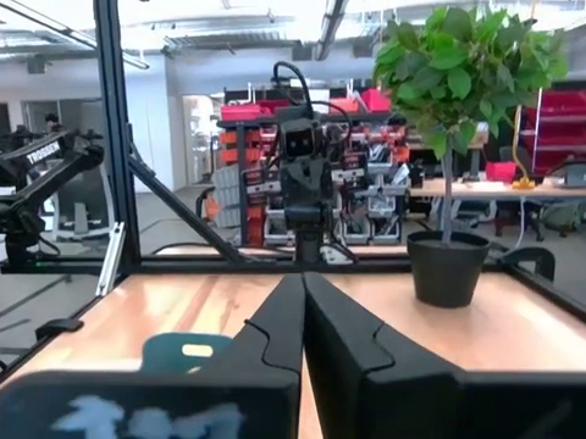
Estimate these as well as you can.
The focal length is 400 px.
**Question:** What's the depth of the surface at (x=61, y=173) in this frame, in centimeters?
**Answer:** I'd say 79 centimeters.

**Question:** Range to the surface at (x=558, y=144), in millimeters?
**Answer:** The camera is 3650 millimeters from the surface at (x=558, y=144).

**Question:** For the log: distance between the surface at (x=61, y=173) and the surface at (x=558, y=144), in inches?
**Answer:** Roughly 159 inches in a straight line.

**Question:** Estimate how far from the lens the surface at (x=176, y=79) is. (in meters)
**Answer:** The depth is 4.76 meters.

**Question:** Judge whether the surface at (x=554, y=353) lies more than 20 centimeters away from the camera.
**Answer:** yes

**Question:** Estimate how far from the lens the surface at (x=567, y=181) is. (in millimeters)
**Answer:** I'd say 2305 millimeters.

